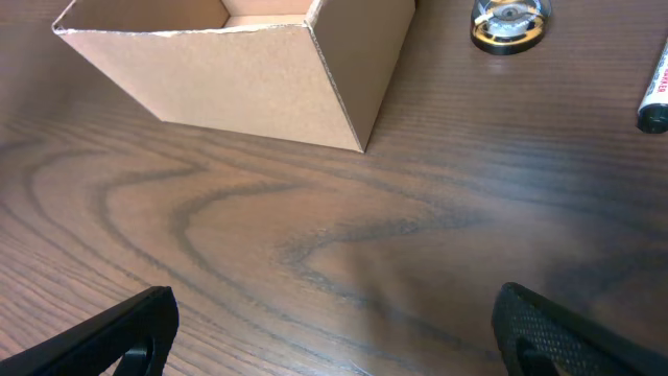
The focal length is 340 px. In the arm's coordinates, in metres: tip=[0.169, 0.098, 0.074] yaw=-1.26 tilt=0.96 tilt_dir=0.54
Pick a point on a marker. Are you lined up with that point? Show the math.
Marker: pixel (652, 113)
Spot straight below the gripper: (385, 337)
Gap right in the image ≈ 0.142 m
Gap up in the image ≈ 0.097 m
Image right, in the arm's axes = (cos(yaw), sin(yaw)) = (cos(-1.26), sin(-1.26)) = (0.306, -0.952)
Image up, in the arm's axes = (-sin(yaw), cos(yaw)) = (0.952, 0.306)
Move = gap right × image right + gap up × image up = 0.142 × (0.306, -0.952) + 0.097 × (0.952, 0.306) = (0.136, -0.106) m
New position = tip + move = (0.169, 0.098) + (0.136, -0.106) = (0.305, -0.008) m
Distance to move = √(0.136² + (-0.106)²) = 0.172 m
Lined up (within 0.02 m)? 0.172 ≥ 0.02, so no
